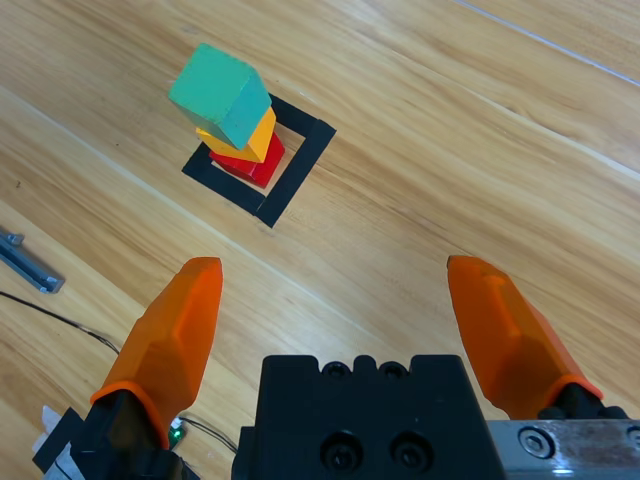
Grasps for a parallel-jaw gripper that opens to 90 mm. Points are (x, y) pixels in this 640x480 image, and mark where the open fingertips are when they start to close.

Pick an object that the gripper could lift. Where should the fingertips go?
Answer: [[216, 168], [233, 51]]

